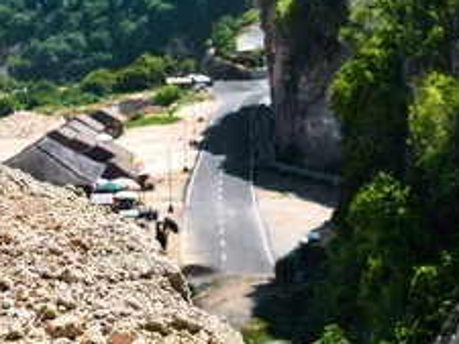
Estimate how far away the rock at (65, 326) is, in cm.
528.5
